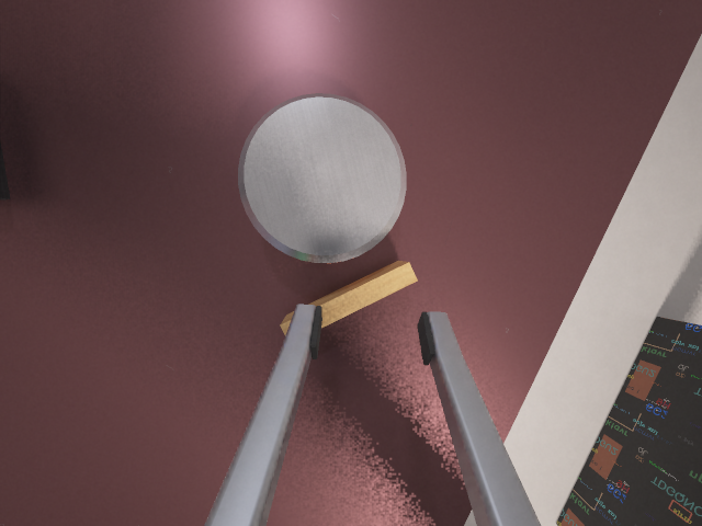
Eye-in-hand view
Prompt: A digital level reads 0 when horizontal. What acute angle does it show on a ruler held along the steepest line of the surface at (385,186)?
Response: 0°

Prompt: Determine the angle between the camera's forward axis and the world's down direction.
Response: 5°

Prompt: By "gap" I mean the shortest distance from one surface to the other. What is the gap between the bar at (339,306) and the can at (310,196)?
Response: 1.6 centimeters

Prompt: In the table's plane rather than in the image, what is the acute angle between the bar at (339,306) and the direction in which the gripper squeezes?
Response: 29°

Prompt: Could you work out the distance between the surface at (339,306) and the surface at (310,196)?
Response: 6.0 centimeters

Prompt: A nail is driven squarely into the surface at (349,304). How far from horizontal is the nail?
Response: 90°

